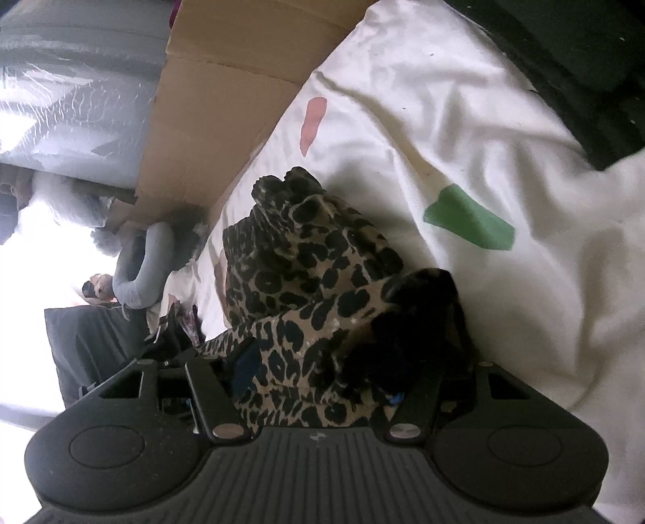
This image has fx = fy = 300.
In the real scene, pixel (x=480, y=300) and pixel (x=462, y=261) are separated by 2 cm, point to point.
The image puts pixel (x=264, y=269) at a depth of 24 cm.
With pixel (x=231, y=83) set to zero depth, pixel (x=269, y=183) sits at -12 cm.
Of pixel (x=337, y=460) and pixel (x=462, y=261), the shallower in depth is pixel (x=337, y=460).
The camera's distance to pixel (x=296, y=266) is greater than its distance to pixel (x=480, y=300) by 12 cm.
